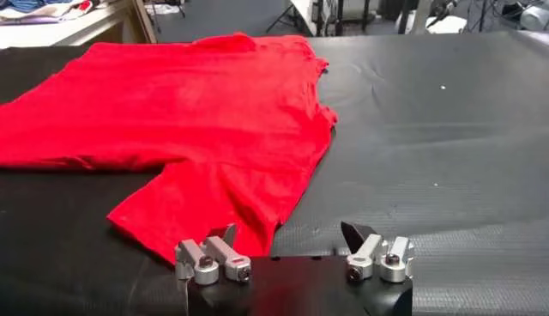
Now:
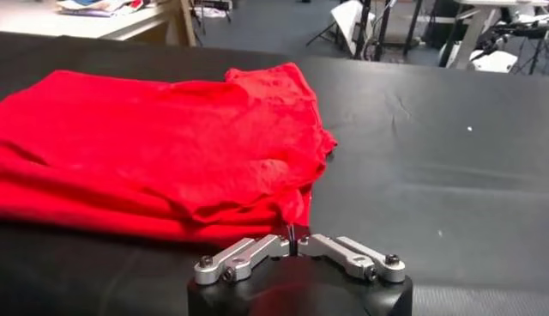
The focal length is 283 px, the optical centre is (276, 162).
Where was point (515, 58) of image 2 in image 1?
[464, 21]
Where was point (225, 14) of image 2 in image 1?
[178, 9]
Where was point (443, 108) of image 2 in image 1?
[416, 72]
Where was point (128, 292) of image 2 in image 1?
[152, 290]
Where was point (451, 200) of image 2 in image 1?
[440, 154]
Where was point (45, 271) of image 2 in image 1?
[58, 287]
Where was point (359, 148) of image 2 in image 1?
[347, 119]
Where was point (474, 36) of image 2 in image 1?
[427, 4]
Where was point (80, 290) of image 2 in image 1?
[101, 298]
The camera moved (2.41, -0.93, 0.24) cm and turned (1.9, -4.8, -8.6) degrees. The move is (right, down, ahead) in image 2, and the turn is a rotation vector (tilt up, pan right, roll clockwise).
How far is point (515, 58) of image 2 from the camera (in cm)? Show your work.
In image 1: (464, 21)
Lens distortion: small
Corrected for the turn = (464, 21) rotated by (-1.9, 4.8, 8.6) degrees = (517, 57)
Shift in x = 517 - 515 = 2 px, too small to triangulate
Estimated depth ~ 227.4 cm
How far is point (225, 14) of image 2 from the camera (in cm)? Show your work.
In image 1: (178, 9)
Lens distortion: small
Corrected for the turn = (178, 9) rotated by (-1.9, 4.8, 8.6) degrees = (227, 13)
Shift in x = 227 - 225 = 2 px, too small to triangulate
Estimated depth ~ 421.5 cm
